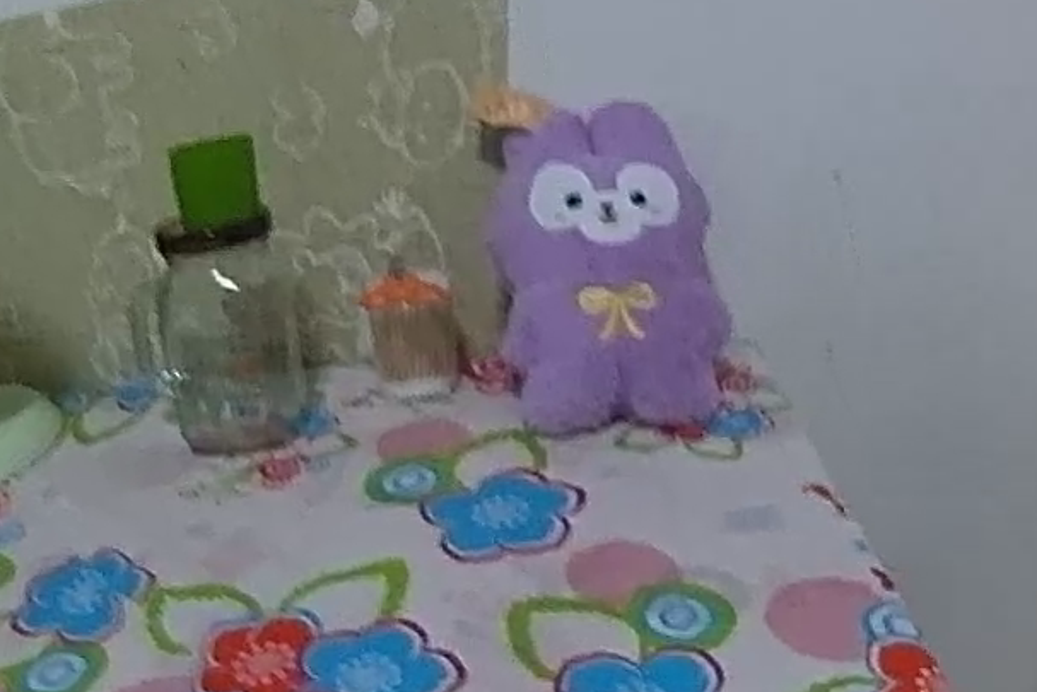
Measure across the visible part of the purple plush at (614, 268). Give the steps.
Physical span: about 12.0 cm
Edge pixels: (507, 283), (704, 257)
Span in the image = sqrt((704 - 507)^2 + (283 - 257)^2) = 199 px
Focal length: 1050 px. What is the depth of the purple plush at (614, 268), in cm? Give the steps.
Depth = focal length * physical span / span in the image = 1050 * 12.0 / 199 = 63.3 cm
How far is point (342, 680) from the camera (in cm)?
42.2
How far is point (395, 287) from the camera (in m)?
0.634
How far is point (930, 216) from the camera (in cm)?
73.1
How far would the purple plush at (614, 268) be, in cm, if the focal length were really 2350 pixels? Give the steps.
Depth = focal length * physical span / span in the image = 2350 * 12.0 / 199 = 141.7 cm
